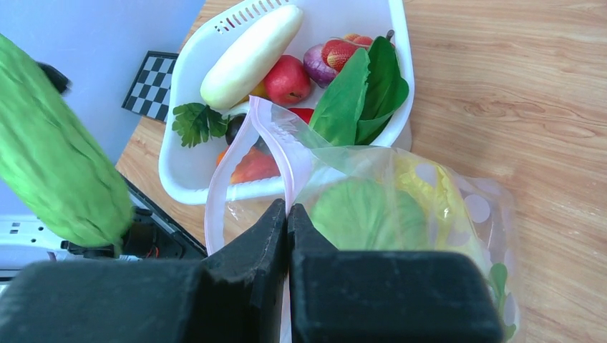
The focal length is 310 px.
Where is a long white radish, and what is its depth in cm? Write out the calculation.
Position in the image: (250, 53)
Opposite edges: (234, 41), (270, 69)
Span in pixels = √((270 − 234)² + (69 − 41)²) = 46 px
True span ≈ 6.4 cm
Depth = focal length × true span ÷ span in pixels = 310 × 6.4 ÷ 46 = 43.1 cm
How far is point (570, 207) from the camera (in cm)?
31.4
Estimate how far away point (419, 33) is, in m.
0.458
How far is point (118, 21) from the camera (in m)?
0.694
